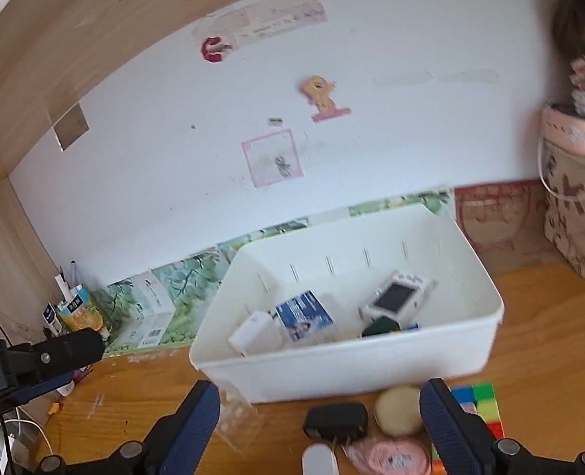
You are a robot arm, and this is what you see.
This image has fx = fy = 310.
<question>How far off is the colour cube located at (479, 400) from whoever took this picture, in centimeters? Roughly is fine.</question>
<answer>Roughly 18 centimeters.</answer>
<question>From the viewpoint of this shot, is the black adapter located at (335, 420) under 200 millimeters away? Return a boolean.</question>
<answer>false</answer>
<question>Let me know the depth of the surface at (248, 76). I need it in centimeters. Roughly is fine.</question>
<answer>38 centimeters from the camera.</answer>
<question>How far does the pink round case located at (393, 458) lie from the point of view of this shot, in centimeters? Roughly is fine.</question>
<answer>That's 20 centimeters.</answer>
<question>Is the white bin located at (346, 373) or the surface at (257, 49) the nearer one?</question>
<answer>The white bin located at (346, 373), I think.</answer>
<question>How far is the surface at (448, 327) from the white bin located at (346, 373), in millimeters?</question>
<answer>About 104 millimeters apart.</answer>
